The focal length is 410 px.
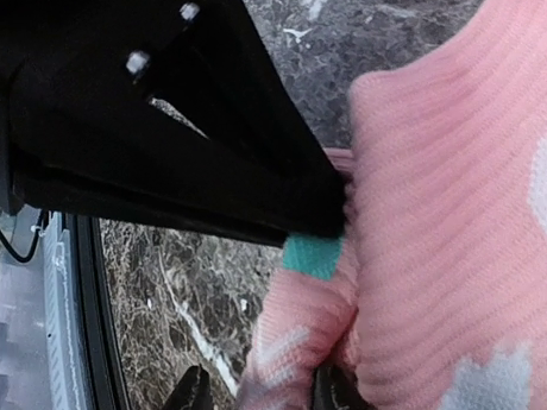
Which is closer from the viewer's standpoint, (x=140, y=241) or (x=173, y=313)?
(x=173, y=313)

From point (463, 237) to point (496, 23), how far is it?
5.2 centimetres

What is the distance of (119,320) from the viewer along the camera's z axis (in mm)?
208

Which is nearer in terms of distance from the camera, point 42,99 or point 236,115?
point 42,99

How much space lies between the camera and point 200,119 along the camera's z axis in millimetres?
110

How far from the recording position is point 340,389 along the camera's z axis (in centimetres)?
8.2

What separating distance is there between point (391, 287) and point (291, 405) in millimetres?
35

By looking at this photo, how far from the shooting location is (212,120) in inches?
4.26

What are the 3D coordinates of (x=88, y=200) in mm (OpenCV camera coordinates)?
(-41, -1, 83)

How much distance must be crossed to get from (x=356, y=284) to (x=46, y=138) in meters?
0.07

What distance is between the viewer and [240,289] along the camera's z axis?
0.14m

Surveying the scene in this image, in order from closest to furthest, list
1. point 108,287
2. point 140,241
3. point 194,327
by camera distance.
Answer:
point 194,327
point 140,241
point 108,287

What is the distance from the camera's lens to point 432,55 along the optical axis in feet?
0.32

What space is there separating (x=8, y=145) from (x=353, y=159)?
0.08 m

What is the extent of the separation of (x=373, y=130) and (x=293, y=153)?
0.02 m

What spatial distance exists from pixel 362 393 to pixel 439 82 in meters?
0.08

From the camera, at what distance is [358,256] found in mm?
95

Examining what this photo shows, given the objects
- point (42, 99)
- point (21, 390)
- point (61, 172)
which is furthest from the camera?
point (21, 390)

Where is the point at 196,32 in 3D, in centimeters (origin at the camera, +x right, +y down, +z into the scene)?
(-1.8, -4.1, 9.1)

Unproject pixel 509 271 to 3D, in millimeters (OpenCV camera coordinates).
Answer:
(46, 14, 71)

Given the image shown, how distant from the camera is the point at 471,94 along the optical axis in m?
0.09

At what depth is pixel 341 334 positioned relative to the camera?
0.09 m

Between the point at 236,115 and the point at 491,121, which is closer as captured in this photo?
the point at 491,121
